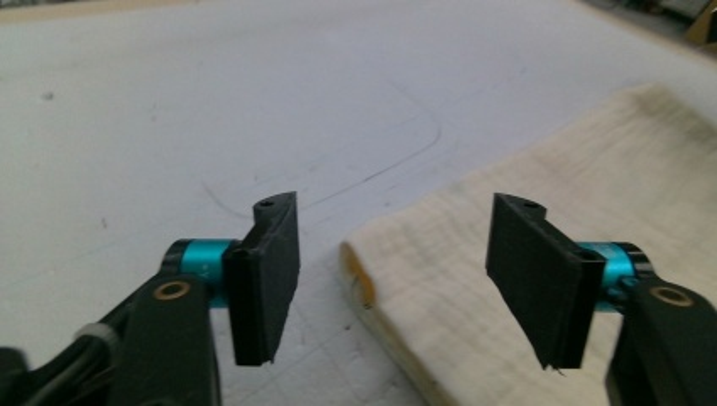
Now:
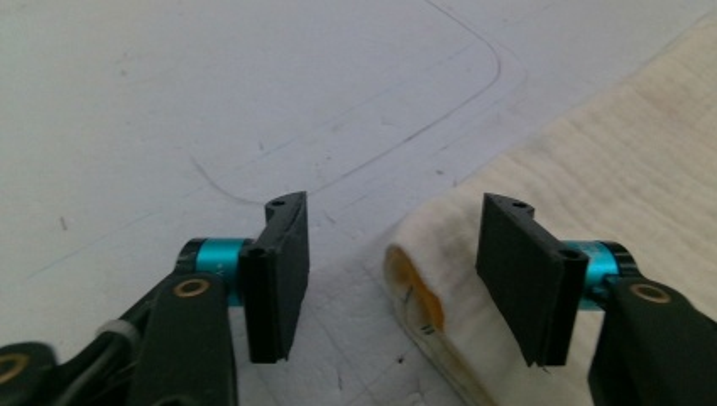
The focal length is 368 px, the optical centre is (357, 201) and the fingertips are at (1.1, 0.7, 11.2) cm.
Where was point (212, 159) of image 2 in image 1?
[218, 185]
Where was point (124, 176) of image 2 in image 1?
[150, 193]
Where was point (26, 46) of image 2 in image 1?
[78, 94]
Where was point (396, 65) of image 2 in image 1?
[362, 126]
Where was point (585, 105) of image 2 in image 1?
[495, 163]
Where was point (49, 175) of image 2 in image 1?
[93, 188]
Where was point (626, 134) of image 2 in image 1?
[520, 184]
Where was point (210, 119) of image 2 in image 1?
[218, 156]
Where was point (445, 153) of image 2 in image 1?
[393, 190]
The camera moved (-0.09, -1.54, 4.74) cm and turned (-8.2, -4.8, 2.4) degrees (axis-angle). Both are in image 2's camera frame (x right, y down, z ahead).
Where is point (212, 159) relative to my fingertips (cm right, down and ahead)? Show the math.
In image 1: (218, 185)
Lens distortion: small
Without the rotation = (218, 185) rotated by (8.2, 4.8, -2.4) degrees = (249, 138)
Shift in x = 249 - 212 = 37 px
Pixels from centre = 249 - 357 = -108 px
Depth = (focal length · move right - pixels from centre · move ahead) / shift = (368 · (-0.09) - (-108) · 4.74) / 37 = (-33.12 - (-511.92)) / 37 = 478.8 / 37 = 12.9 cm
Right of the camera = (x - centre x) · depth / focal length = (212 - 357) · 12.9 / 368 = -5.1 cm
Down from the camera = (y - centre y) · depth / focal length = (159 - 201) · 12.9 / 368 = -1.5 cm
Offset = (right, down, depth) - fingertips = (-5.1, -1.5, 12.9) - (1.1, 0.7, 11.2) = (-6.2, -2.2, 1.7) cm
Would the fingertips close on that exact spot? no
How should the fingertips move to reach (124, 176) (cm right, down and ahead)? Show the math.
In image 1: (150, 193)
Lens distortion: small
Without the rotation = (150, 193) rotated by (8.2, 4.8, -2.4) degrees = (186, 149)
Shift in x = 186 - 124 = 62 px
Pixels from centre = 186 - 357 = -171 px
Depth = (focal length · move right - pixels from centre · move ahead) / shift = (368 · (-0.09) - (-171) · 4.74) / 62 = (-33.12 - (-810.54)) / 62 = 777.42 / 62 = 12.5 cm
Right of the camera = (x - centre x) · depth / focal length = (124 - 357) · 12.5 / 368 = -7.9 cm
Down from the camera = (y - centre y) · depth / focal length = (176 - 201) · 12.5 / 368 = -0.8 cm
Offset = (right, down, depth) - fingertips = (-7.9, -0.8, 12.5) - (1.1, 0.7, 11.2) = (-9.0, -1.5, 1.3) cm
Would the fingertips close on that exact spot? no
